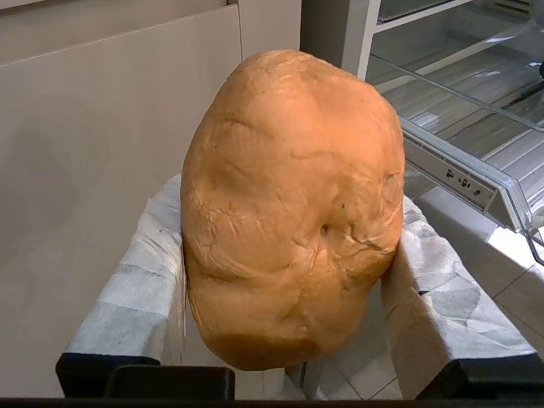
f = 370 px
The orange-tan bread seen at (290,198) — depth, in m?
0.096 meters.
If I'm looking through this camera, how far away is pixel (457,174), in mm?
427 millimeters.
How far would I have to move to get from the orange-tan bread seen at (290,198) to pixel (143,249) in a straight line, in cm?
4.5 centimeters.
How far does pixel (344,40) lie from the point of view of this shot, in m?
0.377 meters.
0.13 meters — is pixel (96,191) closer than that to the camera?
No.
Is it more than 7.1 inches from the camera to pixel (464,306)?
No.
